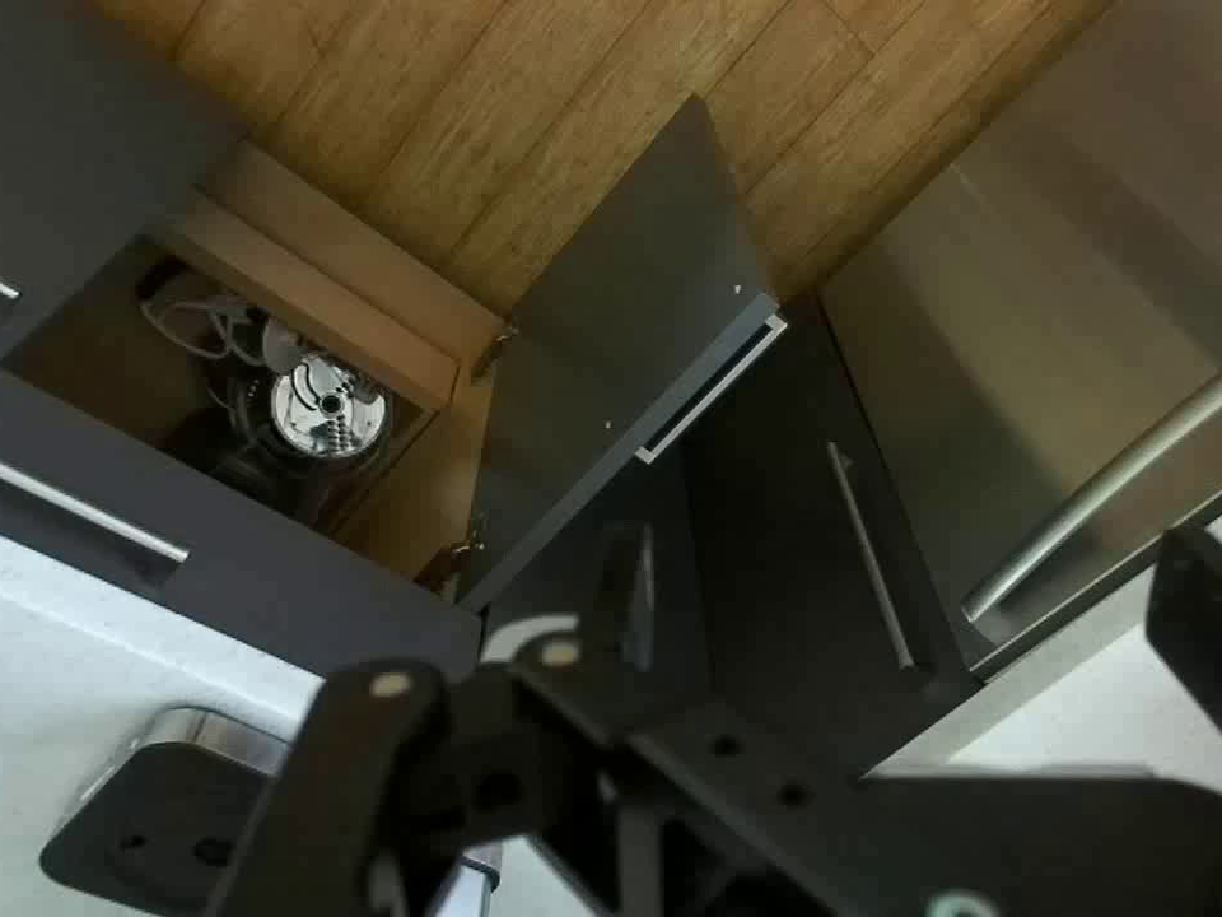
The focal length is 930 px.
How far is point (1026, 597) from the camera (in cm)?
71.8
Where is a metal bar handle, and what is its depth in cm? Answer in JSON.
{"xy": [649, 454], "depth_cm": 78.5}
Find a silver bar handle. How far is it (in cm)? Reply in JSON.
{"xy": [1091, 498], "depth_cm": 68.3}
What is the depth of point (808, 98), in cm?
133.5
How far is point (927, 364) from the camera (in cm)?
103.8
